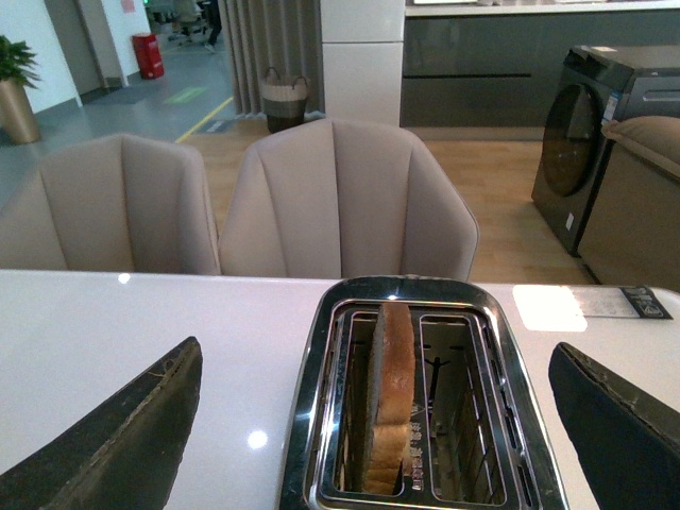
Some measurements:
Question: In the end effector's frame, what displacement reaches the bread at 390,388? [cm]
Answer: 1.9 cm right; 10.2 cm down; 8.5 cm forward.

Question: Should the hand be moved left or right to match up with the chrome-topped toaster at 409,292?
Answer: Right.

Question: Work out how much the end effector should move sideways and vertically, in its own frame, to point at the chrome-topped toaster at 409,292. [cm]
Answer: 5.0 cm right; 13.2 cm down.

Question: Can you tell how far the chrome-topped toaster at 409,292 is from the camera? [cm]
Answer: 35.4 cm.

